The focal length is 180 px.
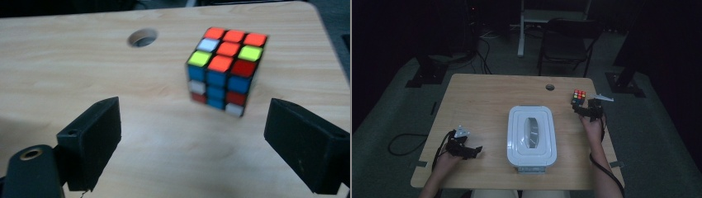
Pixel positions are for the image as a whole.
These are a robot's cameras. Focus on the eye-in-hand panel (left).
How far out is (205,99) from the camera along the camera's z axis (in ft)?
0.60

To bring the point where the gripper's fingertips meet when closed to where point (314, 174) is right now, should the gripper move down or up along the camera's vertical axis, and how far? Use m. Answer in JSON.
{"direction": "down", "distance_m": 0.022}

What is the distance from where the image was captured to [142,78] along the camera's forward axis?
232mm

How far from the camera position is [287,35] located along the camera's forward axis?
0.23 meters

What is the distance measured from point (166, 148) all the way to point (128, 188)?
0.05 metres

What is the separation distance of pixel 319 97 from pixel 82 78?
11.29 inches

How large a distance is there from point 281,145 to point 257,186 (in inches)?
2.94

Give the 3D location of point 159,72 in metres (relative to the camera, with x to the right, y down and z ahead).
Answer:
(-0.019, -0.033, 0.233)

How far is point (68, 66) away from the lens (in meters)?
0.28

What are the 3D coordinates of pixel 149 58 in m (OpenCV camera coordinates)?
(-0.035, -0.058, 0.254)

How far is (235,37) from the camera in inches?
6.33

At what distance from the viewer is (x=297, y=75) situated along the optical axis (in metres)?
0.19

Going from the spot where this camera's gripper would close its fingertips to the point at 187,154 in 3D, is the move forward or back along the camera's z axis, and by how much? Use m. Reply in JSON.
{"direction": "forward", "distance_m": 0.052}

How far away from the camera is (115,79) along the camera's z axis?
240 millimetres

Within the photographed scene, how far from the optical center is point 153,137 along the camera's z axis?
180 millimetres

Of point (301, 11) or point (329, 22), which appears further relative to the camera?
point (329, 22)

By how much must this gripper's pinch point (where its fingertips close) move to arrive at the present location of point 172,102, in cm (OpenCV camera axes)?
(-1.2, -0.3, 9.0)

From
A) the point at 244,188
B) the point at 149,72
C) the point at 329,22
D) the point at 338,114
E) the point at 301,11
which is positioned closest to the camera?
the point at 244,188

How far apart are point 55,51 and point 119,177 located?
26.4cm

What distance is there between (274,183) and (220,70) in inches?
3.84

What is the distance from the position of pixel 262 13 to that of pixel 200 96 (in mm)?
187

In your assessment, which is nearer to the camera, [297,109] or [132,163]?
[297,109]

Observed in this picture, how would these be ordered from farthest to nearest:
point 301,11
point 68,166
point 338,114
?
point 301,11, point 338,114, point 68,166

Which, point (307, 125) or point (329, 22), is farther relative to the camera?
point (329, 22)

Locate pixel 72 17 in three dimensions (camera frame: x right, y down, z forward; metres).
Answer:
(-0.219, -0.175, 0.381)

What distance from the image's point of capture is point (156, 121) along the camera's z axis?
0.19m

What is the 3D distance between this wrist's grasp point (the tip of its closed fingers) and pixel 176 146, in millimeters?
70
